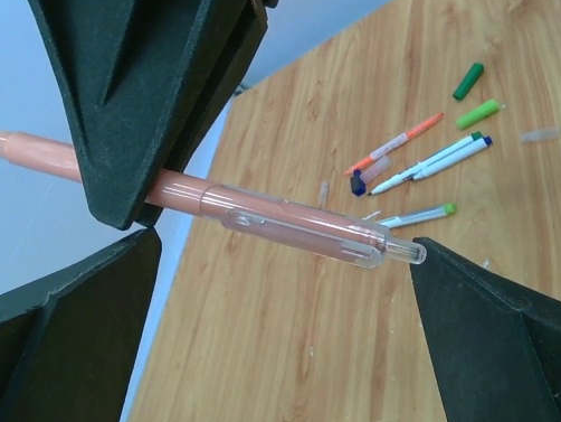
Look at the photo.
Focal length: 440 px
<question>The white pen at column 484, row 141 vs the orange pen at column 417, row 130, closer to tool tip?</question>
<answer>white pen</answer>
